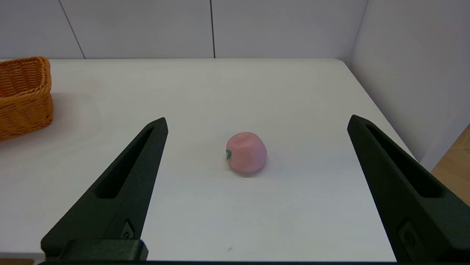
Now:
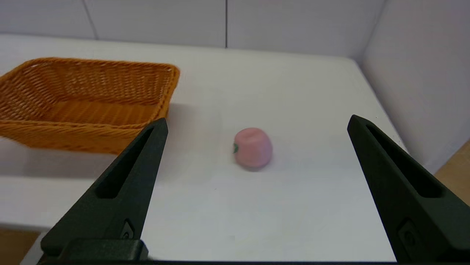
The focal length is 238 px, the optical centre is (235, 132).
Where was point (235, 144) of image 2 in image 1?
[228, 150]
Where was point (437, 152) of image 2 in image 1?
[434, 147]
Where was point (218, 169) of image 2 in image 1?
[211, 177]
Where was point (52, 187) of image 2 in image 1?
[32, 207]
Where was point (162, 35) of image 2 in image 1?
[150, 46]
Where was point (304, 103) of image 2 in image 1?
[296, 106]
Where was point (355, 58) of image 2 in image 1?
[343, 59]
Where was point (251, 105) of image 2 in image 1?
[243, 111]
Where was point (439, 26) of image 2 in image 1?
[424, 22]
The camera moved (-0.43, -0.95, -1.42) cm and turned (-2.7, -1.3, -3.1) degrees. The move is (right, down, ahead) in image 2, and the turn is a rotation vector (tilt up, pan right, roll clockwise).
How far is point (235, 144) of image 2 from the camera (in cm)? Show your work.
Match in image 1: (228, 150)
Lens distortion: small
Corrected for the turn = (228, 150) rotated by (2.7, 1.3, 3.1) degrees = (233, 138)
Parallax in y = 138 − 144 = -6 px, too small to triangulate
Depth by eye ≈ 35.2 cm
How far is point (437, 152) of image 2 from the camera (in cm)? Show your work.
Match in image 1: (434, 147)
Lens distortion: small
Corrected for the turn = (434, 147) rotated by (2.7, 1.3, 3.1) degrees = (442, 147)
Parallax in x = 442 − 437 = 5 px, too small to triangulate
Depth by eye ≈ 38.0 cm
